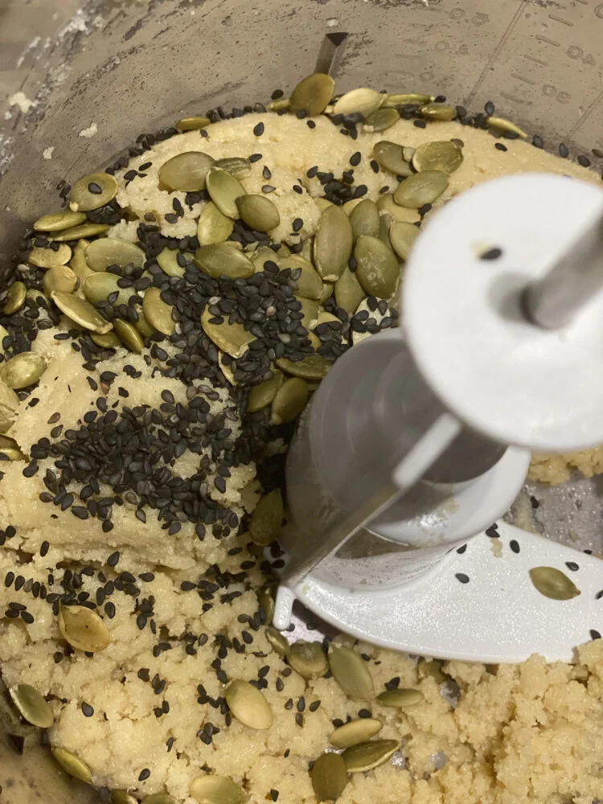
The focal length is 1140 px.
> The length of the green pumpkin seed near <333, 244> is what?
0.014 m
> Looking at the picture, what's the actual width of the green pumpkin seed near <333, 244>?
0.007 m
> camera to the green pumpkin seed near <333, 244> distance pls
0.205 m
